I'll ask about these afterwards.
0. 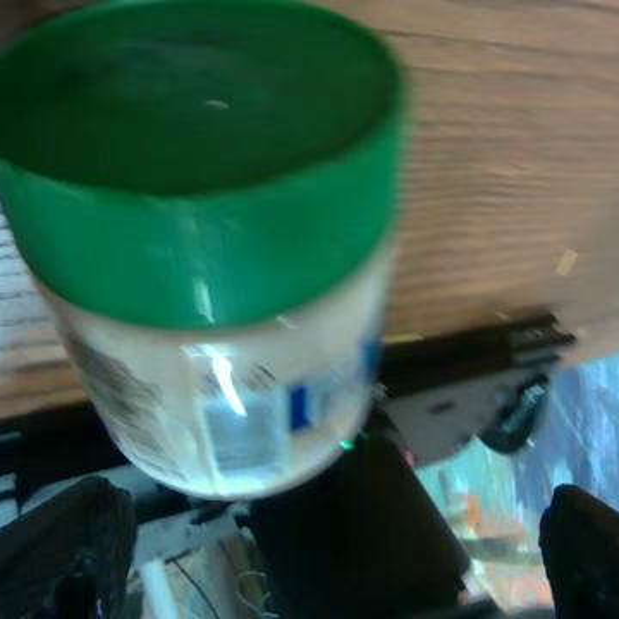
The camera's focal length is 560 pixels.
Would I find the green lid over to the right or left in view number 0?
left
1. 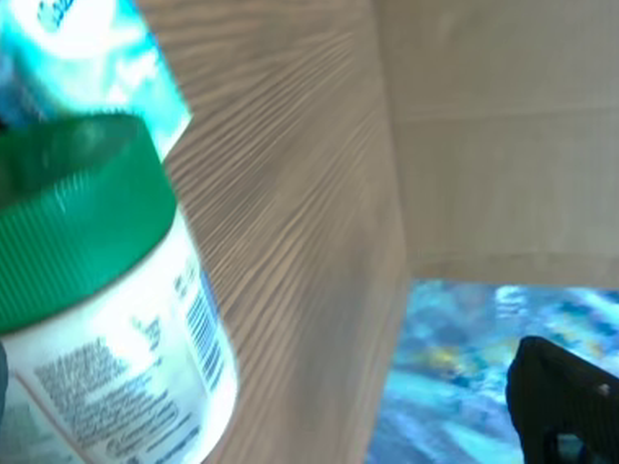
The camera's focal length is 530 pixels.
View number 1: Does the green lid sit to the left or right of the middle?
left
